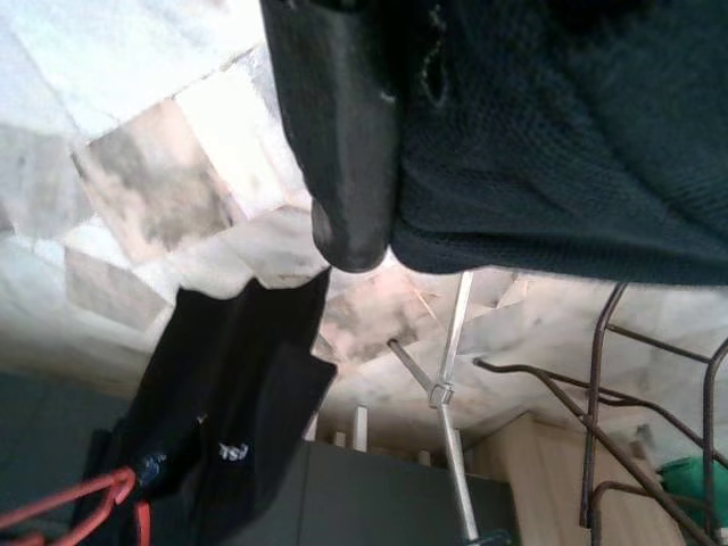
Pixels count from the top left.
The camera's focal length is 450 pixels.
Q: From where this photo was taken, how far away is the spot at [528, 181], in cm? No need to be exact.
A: 7
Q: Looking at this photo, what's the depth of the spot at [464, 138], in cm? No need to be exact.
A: 7
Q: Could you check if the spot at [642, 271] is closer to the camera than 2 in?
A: No
